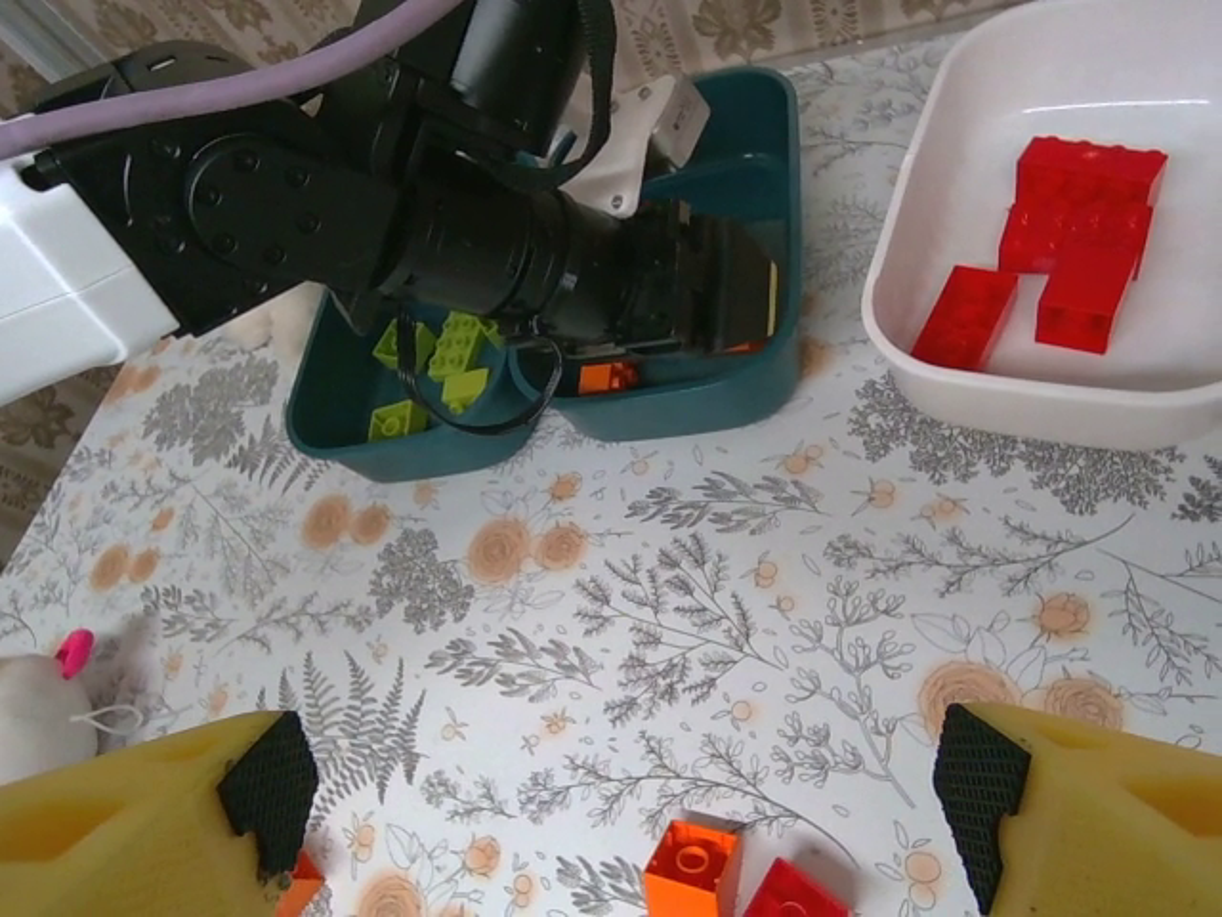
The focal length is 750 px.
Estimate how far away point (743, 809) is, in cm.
32.5
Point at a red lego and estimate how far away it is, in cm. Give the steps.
Location: (974, 306)
Edge pixels: (938, 303), (999, 332)
Span in the image = √((999 - 938)² + (332 - 303)²) = 68 px
Actual span ≈ 3.2 cm
Depth = focal length · actual span / span in the image = 750 · 3.2 / 68 = 35.3 cm
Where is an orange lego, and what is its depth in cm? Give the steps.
Location: (694, 868)
Edge pixels: (648, 869), (739, 869)
Span in the image = 739 - 648 = 91 px
Actual span ≈ 3.8 cm
Depth = focal length · actual span / span in the image = 750 · 3.8 / 91 = 31.3 cm
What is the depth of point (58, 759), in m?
0.45
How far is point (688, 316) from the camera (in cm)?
31.6
